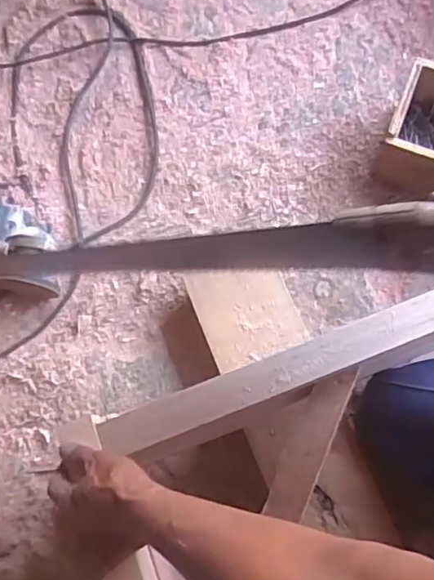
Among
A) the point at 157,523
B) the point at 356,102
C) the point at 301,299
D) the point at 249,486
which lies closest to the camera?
the point at 157,523

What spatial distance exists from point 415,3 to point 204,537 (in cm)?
82.1

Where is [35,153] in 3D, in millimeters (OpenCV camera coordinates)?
(-262, -197, 875)

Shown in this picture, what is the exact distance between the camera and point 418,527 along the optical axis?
2.193ft

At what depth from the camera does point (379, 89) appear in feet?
2.75

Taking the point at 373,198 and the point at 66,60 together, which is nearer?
the point at 373,198

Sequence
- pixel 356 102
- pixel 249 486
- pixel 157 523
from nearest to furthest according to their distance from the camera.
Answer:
pixel 157 523, pixel 249 486, pixel 356 102

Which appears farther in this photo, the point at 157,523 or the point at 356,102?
the point at 356,102

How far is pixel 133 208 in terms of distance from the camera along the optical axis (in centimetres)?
83.9

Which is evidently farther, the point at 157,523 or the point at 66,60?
the point at 66,60

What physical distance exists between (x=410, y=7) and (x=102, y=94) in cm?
47.8

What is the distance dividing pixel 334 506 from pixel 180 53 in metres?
0.68

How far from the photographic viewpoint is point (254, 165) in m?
0.83

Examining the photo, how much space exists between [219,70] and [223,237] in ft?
1.69

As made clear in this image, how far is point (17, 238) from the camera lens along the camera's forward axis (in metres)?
0.77

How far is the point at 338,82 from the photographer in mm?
847

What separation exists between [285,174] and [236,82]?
16.6cm

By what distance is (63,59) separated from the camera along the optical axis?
906mm

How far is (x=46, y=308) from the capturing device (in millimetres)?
811

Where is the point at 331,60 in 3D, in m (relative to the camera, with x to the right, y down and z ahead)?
(0.172, -0.337, 0.857)

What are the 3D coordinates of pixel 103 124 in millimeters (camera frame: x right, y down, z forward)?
(-164, -240, 875)

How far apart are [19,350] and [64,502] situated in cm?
31.0

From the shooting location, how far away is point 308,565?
325mm
